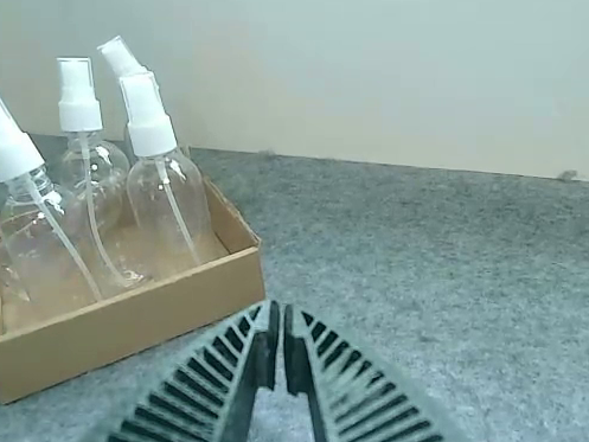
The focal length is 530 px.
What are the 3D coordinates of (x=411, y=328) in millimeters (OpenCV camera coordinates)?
(66, 61, 300)

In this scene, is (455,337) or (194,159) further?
(194,159)

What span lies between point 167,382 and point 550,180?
401 mm

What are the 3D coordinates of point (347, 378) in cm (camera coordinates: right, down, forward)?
(1.0, 3.0, 10.0)

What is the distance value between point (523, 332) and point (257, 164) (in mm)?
297

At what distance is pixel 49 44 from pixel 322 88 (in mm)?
304

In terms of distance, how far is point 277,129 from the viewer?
20.05 inches

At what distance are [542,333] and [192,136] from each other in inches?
15.33

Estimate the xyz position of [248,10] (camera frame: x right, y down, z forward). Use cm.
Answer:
(-4.0, -18.1, 45.9)

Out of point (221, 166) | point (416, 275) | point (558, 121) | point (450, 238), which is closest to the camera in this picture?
point (416, 275)

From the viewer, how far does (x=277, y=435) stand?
0.251 m

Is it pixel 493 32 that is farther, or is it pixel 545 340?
pixel 493 32

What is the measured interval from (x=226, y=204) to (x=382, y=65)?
0.599 feet

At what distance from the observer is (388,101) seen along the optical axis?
1.478ft

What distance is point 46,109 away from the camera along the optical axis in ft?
2.031

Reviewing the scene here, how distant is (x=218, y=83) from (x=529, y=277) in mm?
329

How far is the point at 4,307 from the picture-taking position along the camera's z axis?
35.3 centimetres

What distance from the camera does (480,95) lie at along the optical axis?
0.417 m

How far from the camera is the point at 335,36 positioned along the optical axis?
44.0 cm

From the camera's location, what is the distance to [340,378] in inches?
3.96

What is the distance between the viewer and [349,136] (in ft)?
1.584

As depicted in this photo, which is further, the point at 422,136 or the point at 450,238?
the point at 422,136

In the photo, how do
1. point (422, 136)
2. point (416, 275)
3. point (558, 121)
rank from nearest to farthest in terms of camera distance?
point (416, 275)
point (558, 121)
point (422, 136)
